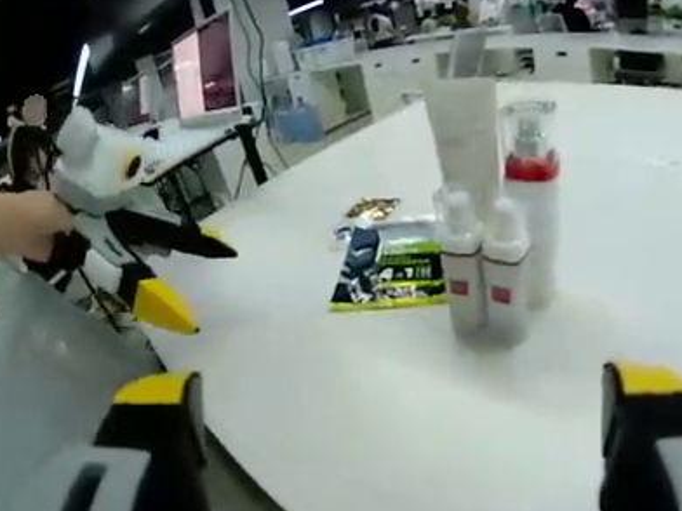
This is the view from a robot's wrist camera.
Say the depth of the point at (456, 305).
about 26.4 cm
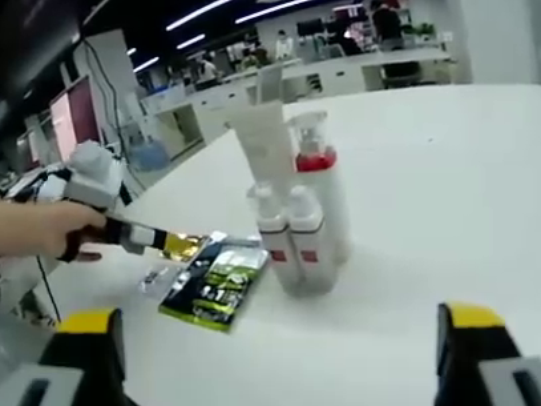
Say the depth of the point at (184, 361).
about 24.4 cm
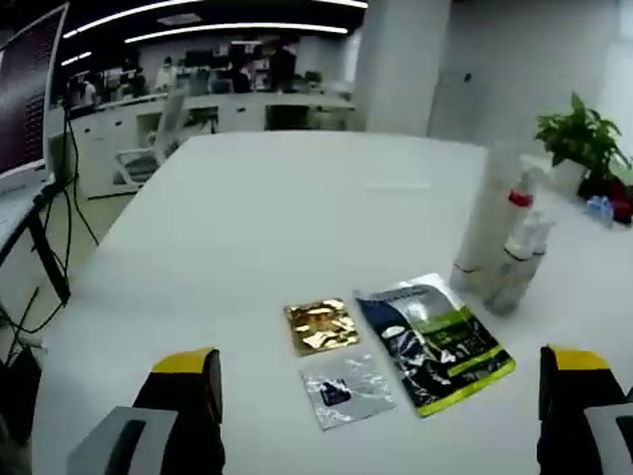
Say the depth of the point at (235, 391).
about 20.5 cm
